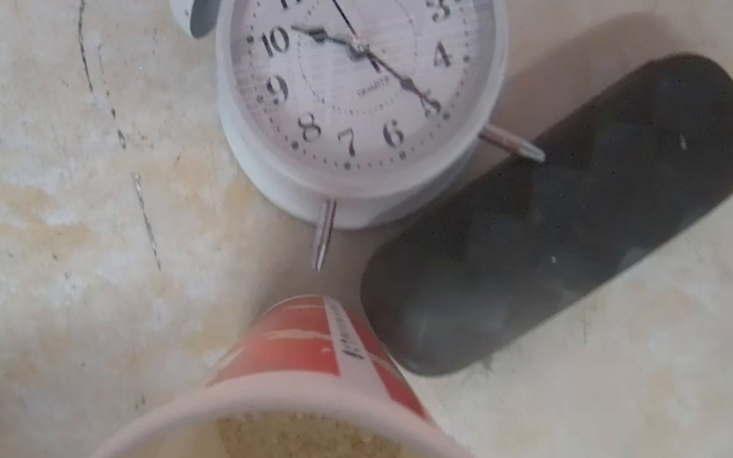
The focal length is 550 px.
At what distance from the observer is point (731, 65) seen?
0.901 feet

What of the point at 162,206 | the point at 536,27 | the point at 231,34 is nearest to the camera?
the point at 231,34

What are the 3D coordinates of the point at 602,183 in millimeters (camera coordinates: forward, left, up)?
(225, -86, 14)

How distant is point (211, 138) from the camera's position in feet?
0.818

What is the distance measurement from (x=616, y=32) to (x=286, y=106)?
0.508ft

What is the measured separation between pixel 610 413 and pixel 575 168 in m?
0.108

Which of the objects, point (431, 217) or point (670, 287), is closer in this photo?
point (431, 217)

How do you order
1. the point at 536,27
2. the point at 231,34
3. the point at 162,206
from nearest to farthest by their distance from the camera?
1. the point at 231,34
2. the point at 162,206
3. the point at 536,27

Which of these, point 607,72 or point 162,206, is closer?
point 162,206

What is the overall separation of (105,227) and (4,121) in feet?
0.218

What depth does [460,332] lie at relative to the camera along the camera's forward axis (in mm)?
222

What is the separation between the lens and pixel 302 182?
201 mm

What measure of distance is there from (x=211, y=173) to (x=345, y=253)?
70 mm

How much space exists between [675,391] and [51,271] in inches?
11.32

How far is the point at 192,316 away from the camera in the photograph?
9.45 inches

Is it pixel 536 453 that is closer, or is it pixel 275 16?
pixel 275 16

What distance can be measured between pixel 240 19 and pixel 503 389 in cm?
18.1

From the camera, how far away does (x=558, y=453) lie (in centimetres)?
25.1

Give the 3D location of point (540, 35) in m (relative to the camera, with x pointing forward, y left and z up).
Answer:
(0.266, -0.073, 0.077)

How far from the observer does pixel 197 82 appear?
251 mm

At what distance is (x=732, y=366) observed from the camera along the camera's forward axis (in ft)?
0.861

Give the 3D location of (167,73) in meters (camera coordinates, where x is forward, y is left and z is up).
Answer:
(0.250, 0.093, 0.066)

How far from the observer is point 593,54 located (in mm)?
268
